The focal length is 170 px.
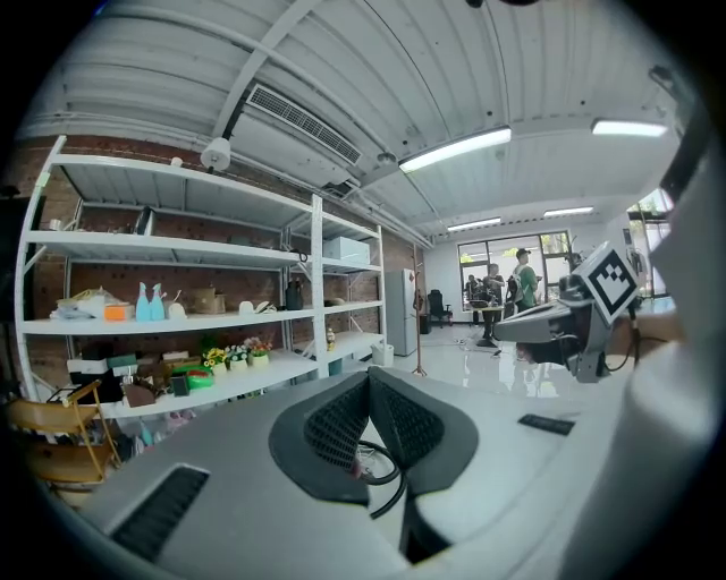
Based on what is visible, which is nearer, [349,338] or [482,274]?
[349,338]

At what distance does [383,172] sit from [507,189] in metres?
2.39

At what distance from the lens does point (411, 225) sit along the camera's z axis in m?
3.82

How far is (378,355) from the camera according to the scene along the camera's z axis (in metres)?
2.13

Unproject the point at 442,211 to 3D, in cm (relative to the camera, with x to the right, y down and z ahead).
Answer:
(168.8, -170.5, 335.6)

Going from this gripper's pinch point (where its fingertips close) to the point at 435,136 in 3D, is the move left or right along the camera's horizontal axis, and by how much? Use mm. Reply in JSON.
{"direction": "right", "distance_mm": 793}

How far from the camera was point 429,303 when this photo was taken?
5190 millimetres

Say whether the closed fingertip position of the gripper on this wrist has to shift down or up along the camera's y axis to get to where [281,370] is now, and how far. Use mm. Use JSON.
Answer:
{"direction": "down", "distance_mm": 532}

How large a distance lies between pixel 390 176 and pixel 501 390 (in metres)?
2.91

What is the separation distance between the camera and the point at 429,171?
7.109ft

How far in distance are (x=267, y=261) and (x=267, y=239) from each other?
50.3 cm

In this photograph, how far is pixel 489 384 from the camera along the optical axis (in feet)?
5.21

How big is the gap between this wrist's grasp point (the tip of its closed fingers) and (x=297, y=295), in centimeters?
122.0

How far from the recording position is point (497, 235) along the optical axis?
4.29 m

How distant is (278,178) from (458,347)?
12.812 ft

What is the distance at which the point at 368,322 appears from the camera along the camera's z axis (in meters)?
2.89

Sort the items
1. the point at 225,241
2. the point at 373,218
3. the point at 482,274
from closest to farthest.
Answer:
1. the point at 225,241
2. the point at 373,218
3. the point at 482,274

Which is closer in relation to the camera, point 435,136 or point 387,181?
point 435,136

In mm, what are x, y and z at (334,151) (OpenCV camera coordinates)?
(-309, -1375, 1416)

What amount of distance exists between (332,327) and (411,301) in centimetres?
143.9

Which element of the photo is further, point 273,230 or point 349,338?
point 349,338

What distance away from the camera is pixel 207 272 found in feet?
3.78

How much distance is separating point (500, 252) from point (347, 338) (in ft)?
17.12

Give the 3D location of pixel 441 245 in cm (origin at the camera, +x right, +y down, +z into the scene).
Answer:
(249.8, -144.6, 523.7)

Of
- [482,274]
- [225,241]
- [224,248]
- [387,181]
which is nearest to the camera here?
[224,248]

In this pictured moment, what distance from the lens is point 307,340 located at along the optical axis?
1953mm

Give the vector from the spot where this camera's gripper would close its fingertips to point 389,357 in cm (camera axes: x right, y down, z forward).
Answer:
(30.9, 83.6, 202.2)
